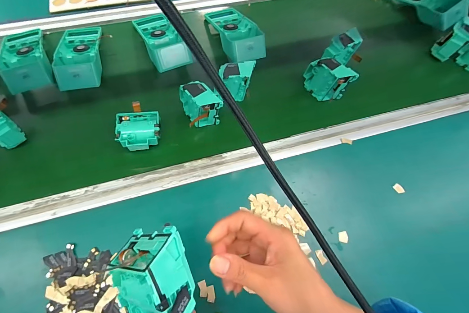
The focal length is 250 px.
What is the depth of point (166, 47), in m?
0.532
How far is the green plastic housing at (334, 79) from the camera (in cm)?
50.4
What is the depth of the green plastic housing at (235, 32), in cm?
57.4
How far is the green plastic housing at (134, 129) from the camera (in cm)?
45.5
